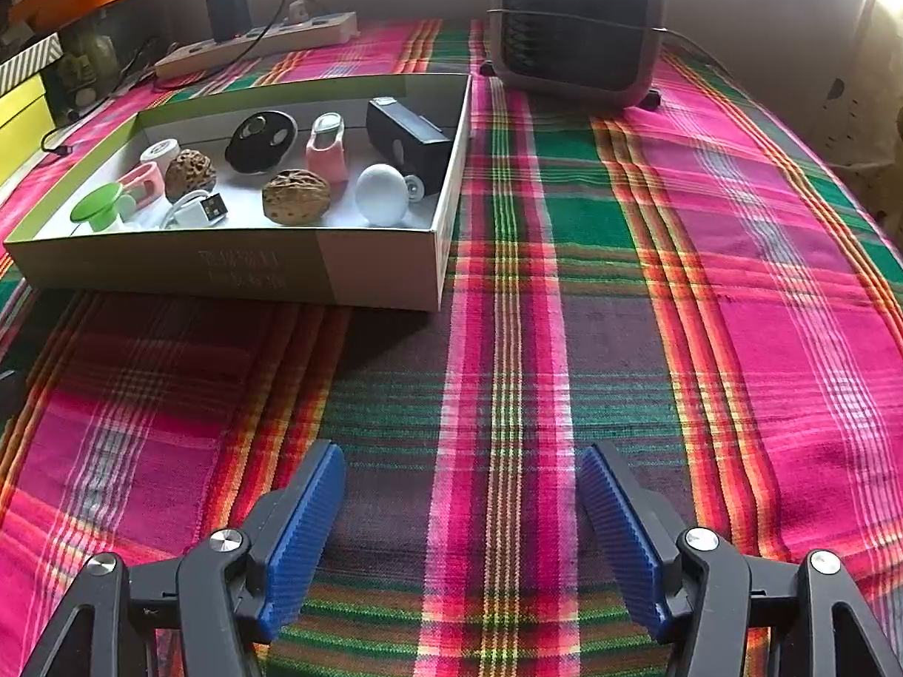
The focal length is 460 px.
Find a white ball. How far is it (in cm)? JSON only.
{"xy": [381, 191], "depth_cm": 17.5}
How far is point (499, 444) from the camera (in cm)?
12.9
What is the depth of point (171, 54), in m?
0.422
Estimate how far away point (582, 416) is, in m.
0.135
